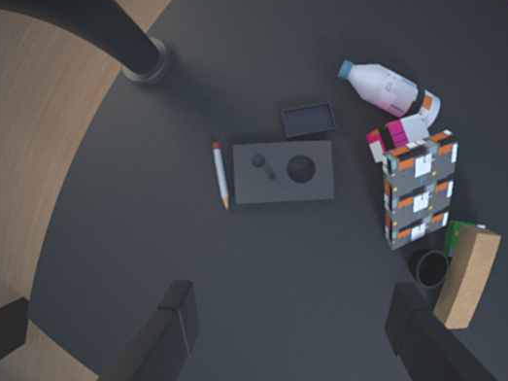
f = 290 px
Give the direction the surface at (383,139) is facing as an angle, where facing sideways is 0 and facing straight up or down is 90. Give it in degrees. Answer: 0
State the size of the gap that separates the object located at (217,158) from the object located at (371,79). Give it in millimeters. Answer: 214
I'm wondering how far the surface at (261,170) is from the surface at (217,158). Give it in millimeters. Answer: 72
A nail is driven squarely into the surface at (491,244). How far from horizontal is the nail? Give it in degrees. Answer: 80
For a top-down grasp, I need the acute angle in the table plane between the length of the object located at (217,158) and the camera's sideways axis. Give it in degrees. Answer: 79
